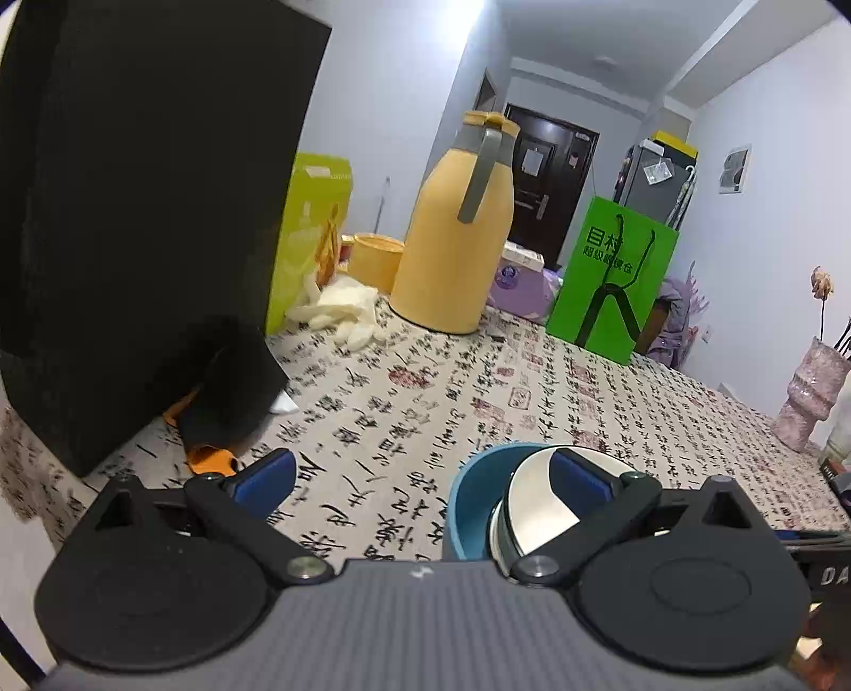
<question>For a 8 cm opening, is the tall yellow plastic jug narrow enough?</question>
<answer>Nope.</answer>
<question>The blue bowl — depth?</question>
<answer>22.4 cm.</answer>
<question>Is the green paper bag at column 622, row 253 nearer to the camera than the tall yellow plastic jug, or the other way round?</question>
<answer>The tall yellow plastic jug.</answer>
